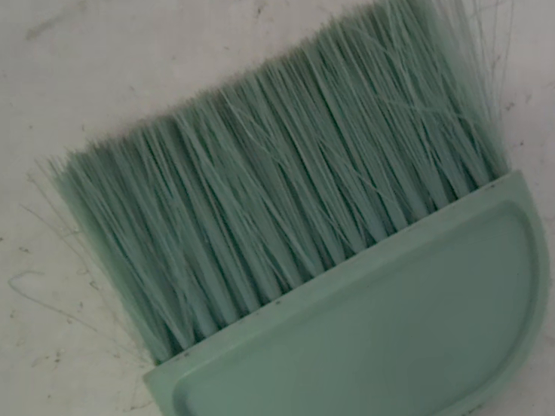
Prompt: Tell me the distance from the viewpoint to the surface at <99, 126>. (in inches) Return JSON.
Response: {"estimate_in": 7.1}

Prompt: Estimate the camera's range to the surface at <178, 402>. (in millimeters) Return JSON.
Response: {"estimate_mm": 152}

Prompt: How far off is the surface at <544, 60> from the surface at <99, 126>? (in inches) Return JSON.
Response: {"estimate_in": 5.6}

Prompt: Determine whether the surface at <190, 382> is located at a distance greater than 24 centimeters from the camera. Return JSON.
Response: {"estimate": false}

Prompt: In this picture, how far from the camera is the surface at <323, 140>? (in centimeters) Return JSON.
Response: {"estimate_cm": 15.9}

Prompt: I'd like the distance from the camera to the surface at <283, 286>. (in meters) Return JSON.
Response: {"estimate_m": 0.152}

